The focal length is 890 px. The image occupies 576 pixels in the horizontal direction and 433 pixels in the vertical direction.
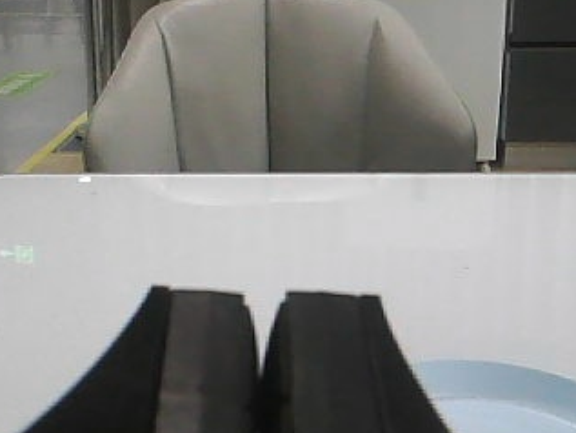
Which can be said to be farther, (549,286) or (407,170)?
(407,170)

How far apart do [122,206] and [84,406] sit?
76.4 centimetres

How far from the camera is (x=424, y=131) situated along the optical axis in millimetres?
1123

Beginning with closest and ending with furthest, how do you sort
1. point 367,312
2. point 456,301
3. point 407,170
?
point 367,312
point 456,301
point 407,170

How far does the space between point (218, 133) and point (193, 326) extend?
1.086 m

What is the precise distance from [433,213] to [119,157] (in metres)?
0.425

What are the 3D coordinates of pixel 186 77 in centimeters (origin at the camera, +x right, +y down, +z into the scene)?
(-13.4, -18.3, 115.9)

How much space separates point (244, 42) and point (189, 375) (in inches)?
44.39

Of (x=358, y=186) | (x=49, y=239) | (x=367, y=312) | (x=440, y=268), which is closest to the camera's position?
(x=367, y=312)

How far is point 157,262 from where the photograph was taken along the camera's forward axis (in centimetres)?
71.1

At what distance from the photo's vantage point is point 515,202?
84.0cm

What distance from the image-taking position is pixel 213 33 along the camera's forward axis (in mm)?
1176

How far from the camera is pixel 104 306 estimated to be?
2.089 feet

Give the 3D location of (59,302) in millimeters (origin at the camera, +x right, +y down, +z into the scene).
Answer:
(-165, 62, 644)

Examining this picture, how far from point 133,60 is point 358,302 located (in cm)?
106.5

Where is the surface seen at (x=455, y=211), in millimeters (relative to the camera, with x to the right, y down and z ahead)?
(153, -5, 820)

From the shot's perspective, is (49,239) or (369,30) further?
(369,30)

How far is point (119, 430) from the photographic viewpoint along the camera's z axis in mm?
85

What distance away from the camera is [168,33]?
1.158 metres

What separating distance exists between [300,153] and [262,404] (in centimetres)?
110.6

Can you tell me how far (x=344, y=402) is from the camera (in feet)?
0.302

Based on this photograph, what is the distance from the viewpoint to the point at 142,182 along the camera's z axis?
912 mm

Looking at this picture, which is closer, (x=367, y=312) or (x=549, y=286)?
(x=367, y=312)
